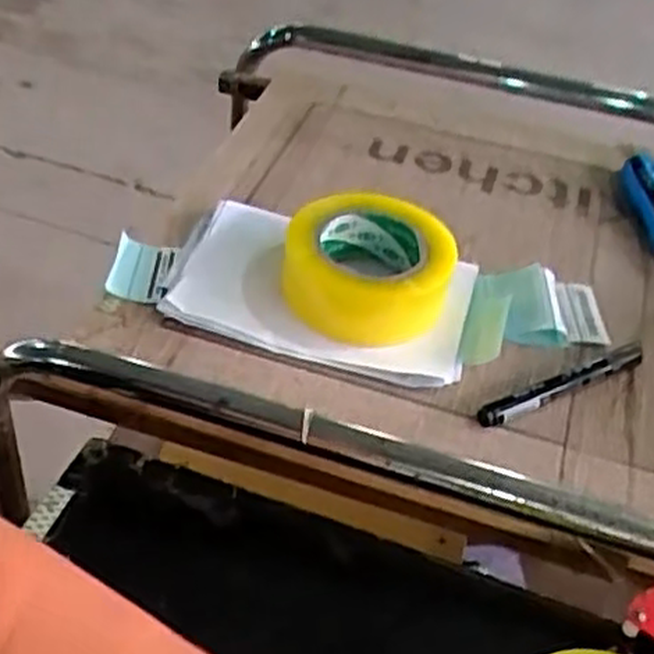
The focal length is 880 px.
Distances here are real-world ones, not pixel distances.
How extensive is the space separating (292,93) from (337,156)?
158mm

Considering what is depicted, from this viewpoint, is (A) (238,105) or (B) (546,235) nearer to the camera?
(B) (546,235)

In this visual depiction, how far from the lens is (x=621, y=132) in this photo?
0.95m

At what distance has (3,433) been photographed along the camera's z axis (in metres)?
0.62

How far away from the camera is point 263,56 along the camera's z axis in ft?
3.27

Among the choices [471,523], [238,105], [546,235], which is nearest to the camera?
[471,523]

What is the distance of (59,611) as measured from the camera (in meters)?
0.32

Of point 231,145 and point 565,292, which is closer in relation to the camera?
point 565,292

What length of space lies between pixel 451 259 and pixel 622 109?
43.9 centimetres

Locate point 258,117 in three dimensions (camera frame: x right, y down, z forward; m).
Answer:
(-0.073, -0.220, 0.944)

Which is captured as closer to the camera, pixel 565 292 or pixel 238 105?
pixel 565 292

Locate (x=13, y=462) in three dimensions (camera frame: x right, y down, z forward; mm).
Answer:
(-238, 103, 652)

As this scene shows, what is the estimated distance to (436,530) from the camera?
1.949ft

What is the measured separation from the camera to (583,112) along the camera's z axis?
0.98 meters

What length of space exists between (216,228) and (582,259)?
0.31 meters

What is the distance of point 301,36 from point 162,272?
444mm

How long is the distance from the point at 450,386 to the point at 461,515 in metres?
0.10

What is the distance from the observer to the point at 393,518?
591 mm

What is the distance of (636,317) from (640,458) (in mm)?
155

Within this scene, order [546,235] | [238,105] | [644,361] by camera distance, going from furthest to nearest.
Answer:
1. [238,105]
2. [546,235]
3. [644,361]

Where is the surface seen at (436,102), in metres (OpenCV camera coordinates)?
(0.113, -0.233, 0.947)

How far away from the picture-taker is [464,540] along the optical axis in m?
0.59

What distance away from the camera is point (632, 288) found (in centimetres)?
74.0
